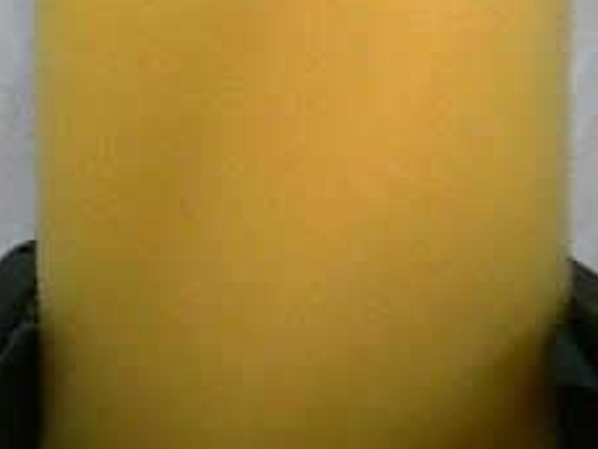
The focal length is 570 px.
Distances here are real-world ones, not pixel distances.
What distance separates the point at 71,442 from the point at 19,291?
0.021 m

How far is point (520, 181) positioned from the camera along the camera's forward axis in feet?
0.251

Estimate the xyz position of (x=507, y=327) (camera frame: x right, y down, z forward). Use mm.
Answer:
(27, 13, 77)

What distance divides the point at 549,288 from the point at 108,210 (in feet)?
0.191

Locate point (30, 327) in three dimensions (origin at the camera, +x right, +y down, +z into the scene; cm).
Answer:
(-3.5, 1.3, 6.9)

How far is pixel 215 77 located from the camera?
0.070m

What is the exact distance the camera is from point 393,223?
0.243 ft

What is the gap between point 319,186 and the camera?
0.238 feet

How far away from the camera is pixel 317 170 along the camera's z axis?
72 mm

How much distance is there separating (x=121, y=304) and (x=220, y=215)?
17 millimetres

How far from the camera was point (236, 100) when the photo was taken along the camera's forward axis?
0.071m

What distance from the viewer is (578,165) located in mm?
136

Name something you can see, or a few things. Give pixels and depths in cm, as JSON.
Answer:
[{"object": "sponge", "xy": [304, 228], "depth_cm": 7.2}]

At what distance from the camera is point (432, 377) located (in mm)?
75

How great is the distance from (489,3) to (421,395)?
0.166 feet
